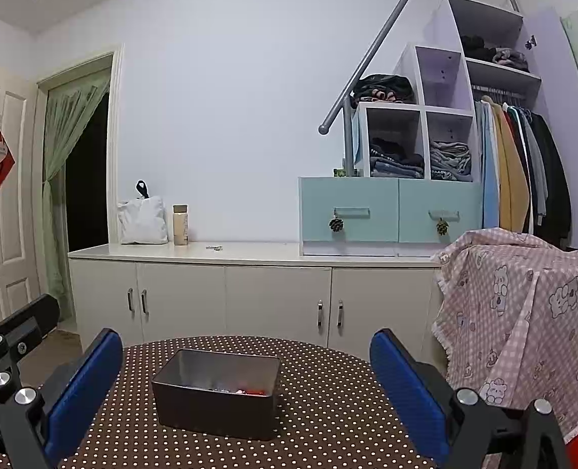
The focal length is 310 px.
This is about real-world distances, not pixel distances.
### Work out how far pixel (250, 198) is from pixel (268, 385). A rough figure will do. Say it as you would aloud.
One hundred seventeen centimetres

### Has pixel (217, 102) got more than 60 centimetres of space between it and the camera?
Yes

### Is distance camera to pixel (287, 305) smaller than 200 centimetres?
Yes

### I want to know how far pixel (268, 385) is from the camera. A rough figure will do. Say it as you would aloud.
Thirty-nine centimetres

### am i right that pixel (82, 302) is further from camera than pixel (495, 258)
Yes

